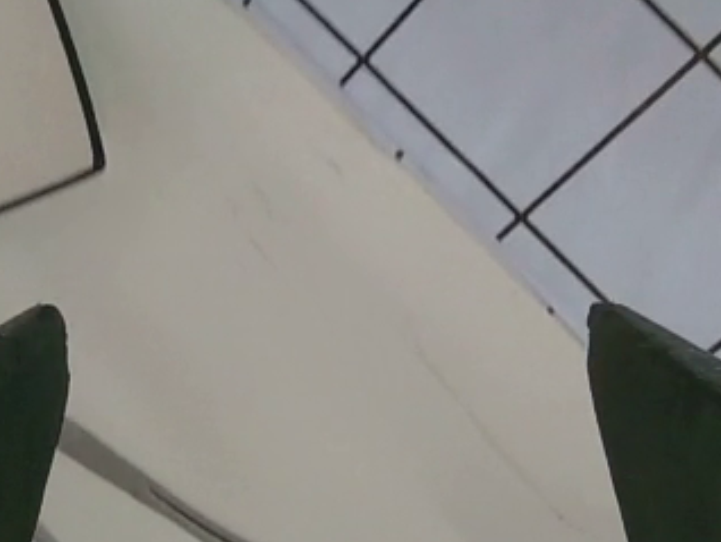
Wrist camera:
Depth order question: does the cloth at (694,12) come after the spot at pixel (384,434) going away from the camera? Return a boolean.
false
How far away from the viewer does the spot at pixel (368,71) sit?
roughly 32.8 cm
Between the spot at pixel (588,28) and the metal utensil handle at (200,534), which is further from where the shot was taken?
the metal utensil handle at (200,534)
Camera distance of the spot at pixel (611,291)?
roughly 33.0 cm
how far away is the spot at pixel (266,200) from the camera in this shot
roughly 35.7 cm
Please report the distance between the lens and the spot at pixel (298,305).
roughly 36.9 cm
